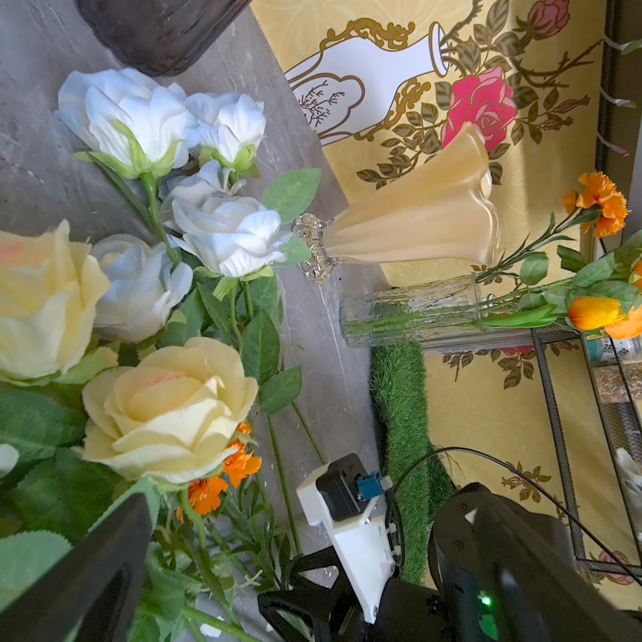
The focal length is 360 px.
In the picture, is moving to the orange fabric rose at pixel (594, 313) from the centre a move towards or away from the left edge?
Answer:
Away from.
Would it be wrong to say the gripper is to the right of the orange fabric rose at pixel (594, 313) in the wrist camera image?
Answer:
Yes.
